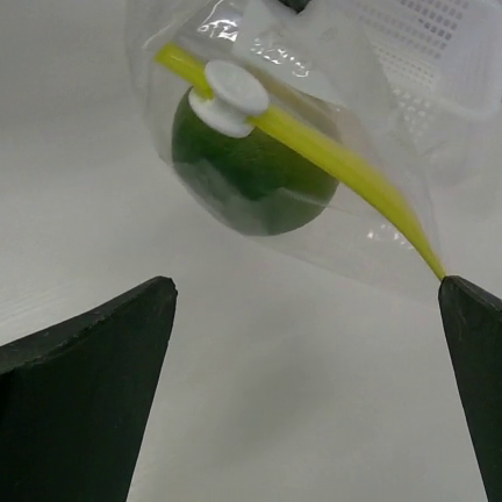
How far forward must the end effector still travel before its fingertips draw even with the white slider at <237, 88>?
1.3 centimeters
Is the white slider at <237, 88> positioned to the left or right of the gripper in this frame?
left
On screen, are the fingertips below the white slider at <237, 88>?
yes
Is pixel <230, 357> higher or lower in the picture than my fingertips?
lower
